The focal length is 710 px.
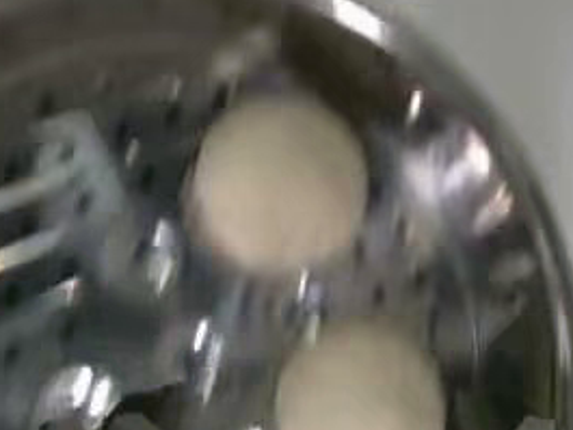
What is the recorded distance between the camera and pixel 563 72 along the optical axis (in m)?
0.57

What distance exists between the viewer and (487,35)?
0.55 metres

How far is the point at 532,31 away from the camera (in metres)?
0.56

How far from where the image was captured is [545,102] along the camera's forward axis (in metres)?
0.56

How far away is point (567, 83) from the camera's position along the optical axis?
0.57 m

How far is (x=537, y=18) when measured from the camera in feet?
1.86
